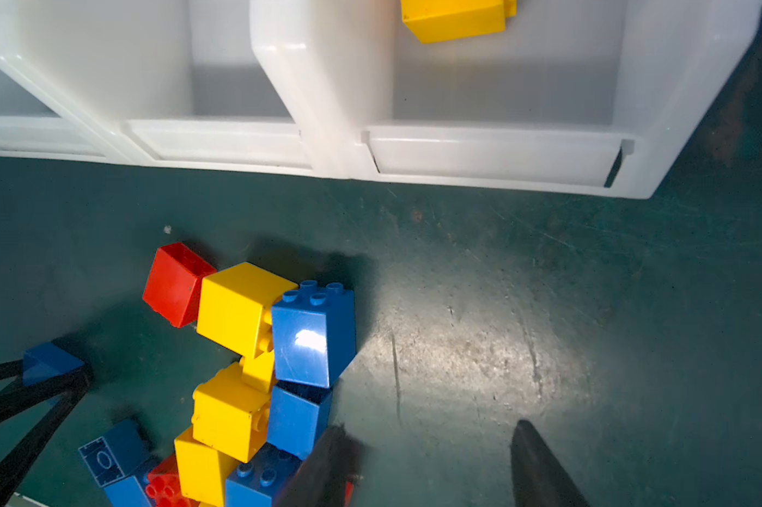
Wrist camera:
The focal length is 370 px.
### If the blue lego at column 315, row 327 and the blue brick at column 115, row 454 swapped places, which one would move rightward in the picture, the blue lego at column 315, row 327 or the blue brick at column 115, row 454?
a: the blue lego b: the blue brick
b

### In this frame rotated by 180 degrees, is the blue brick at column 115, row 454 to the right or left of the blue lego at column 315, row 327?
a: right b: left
a

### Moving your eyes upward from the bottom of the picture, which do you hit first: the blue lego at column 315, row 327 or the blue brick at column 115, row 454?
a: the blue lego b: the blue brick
b

